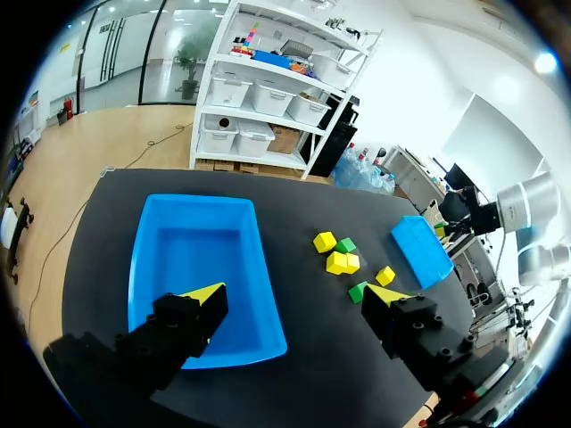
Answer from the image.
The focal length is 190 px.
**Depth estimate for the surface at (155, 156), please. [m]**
1.263m

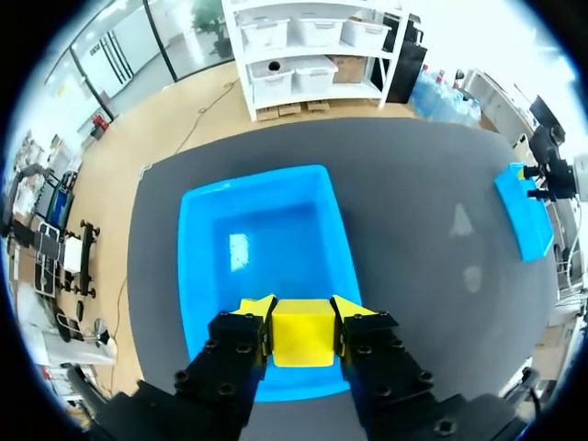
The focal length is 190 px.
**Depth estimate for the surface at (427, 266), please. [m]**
0.231m

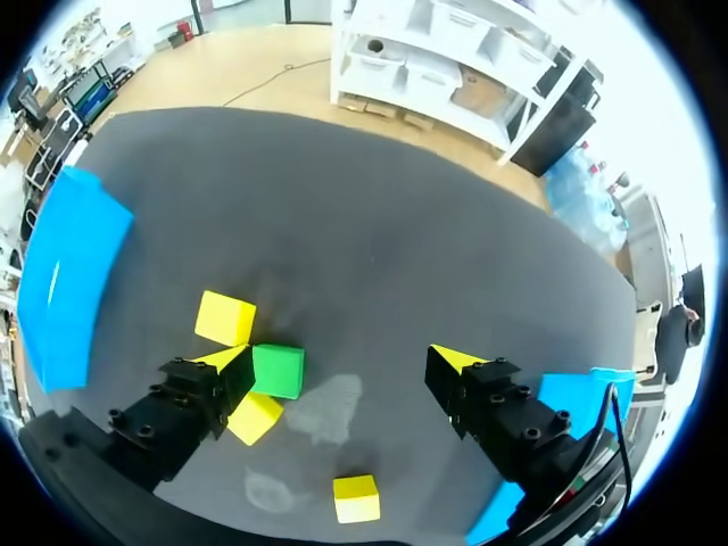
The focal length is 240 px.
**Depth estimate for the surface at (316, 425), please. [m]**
0.141m

